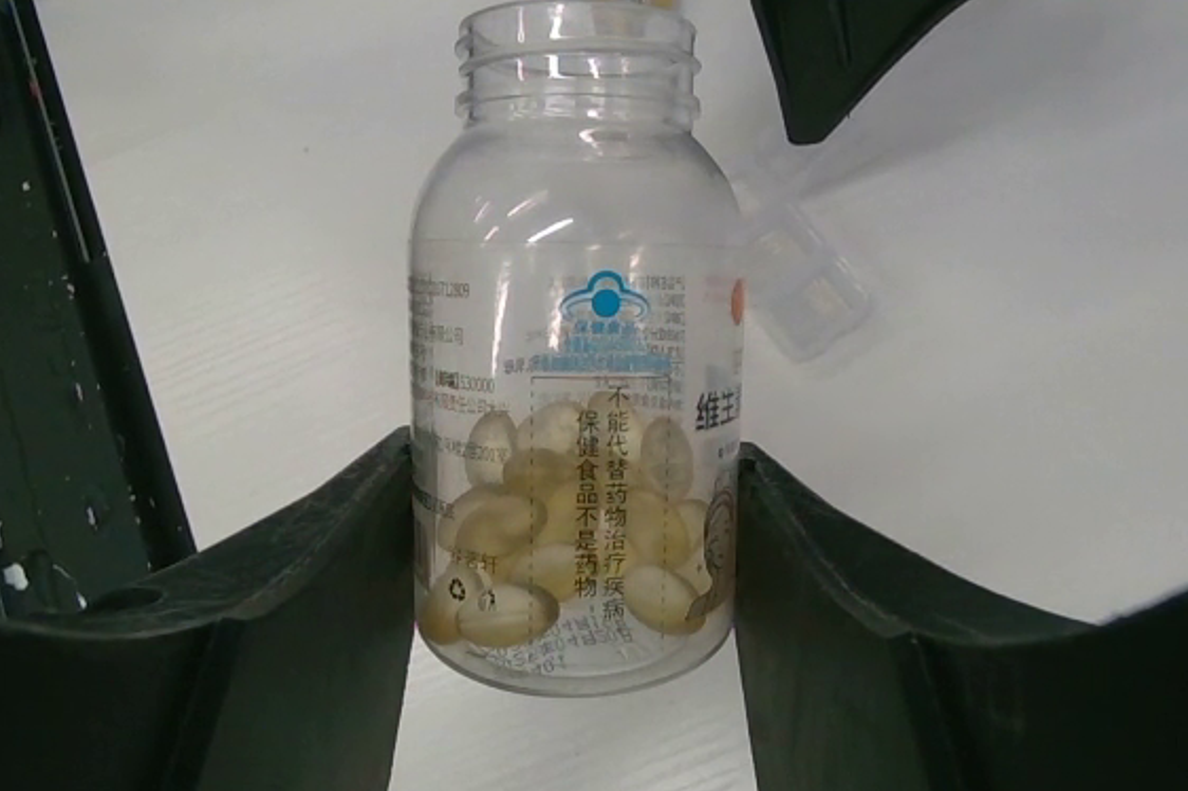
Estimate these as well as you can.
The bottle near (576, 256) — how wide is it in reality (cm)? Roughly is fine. 5 cm
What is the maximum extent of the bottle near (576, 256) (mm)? 90 mm
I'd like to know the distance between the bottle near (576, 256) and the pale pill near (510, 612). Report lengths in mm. 47 mm
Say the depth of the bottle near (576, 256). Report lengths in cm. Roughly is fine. 10 cm
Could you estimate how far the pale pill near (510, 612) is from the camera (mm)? 108 mm
